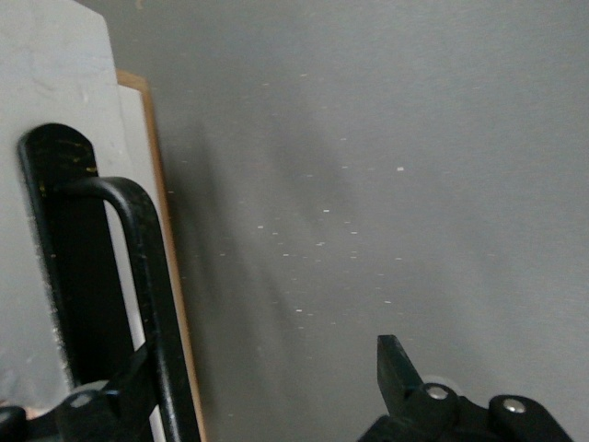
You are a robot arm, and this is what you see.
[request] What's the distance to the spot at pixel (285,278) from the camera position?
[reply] Around 28.2 centimeters.
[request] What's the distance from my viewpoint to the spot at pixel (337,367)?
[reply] Around 28.2 centimeters.
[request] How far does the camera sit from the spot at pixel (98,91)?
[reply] Around 16.6 centimeters.
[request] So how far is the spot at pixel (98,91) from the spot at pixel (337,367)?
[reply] Around 24.5 centimeters.
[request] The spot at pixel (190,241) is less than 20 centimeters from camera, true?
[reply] No.
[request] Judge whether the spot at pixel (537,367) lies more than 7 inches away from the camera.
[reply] Yes.
